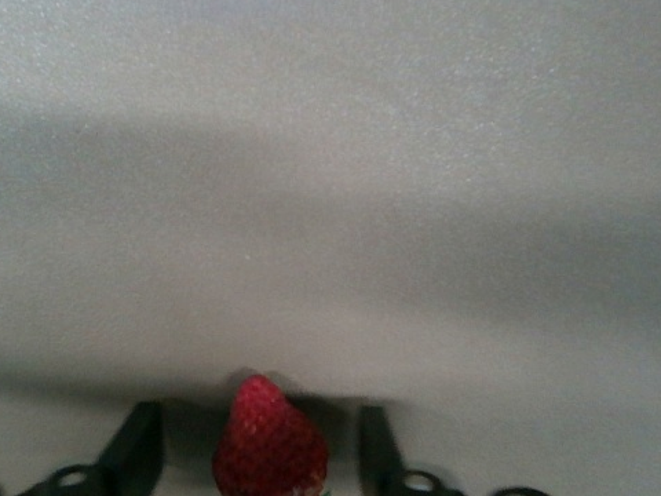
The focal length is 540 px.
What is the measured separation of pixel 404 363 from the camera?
0.153 m

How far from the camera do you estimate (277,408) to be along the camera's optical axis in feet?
0.458

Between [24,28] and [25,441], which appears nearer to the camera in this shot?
[24,28]

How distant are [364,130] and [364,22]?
0.026 meters

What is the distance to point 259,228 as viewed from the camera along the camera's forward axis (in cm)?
14.1

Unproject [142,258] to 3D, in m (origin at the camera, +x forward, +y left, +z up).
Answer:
(0.140, 0.051, -0.003)

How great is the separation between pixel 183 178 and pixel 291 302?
1.73 inches

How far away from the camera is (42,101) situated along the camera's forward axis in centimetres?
13.0

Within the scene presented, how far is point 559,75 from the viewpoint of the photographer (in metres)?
0.140

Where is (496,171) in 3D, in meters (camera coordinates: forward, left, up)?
(0.143, -0.043, 0.020)

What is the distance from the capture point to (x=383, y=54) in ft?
0.442

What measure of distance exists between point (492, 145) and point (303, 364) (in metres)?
0.078

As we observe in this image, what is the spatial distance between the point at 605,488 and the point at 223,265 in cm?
13.3

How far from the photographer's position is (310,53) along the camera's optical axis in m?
0.133

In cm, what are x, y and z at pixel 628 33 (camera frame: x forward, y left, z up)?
(13.9, -7.5, 5.4)

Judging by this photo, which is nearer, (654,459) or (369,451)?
(369,451)

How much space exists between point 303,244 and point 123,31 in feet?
0.230

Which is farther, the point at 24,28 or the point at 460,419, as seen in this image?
the point at 460,419

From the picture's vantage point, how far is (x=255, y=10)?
13.0cm

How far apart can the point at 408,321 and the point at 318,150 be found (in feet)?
0.174

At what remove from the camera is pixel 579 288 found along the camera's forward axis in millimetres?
152
